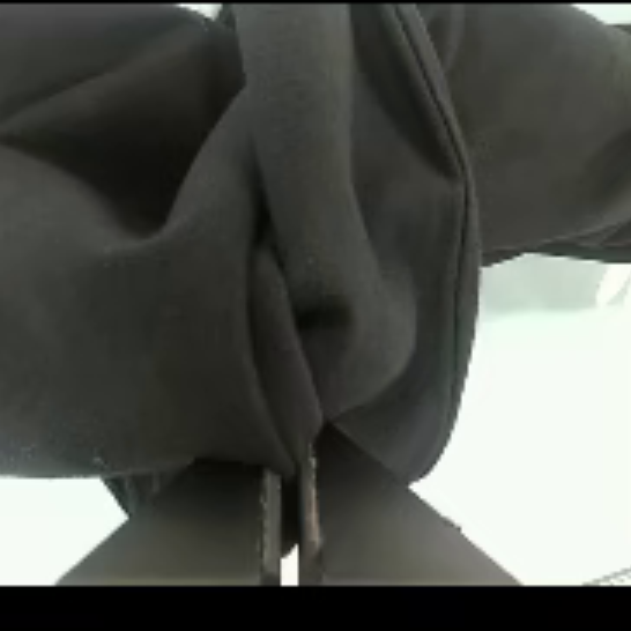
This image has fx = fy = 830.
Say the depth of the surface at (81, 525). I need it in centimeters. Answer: I'd say 31.5 cm.
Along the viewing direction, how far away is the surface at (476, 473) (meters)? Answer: I'd say 0.389 m.
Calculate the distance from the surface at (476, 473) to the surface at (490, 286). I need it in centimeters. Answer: I'd say 8.8 cm.
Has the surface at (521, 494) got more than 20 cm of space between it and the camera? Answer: Yes
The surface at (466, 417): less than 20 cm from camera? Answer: No
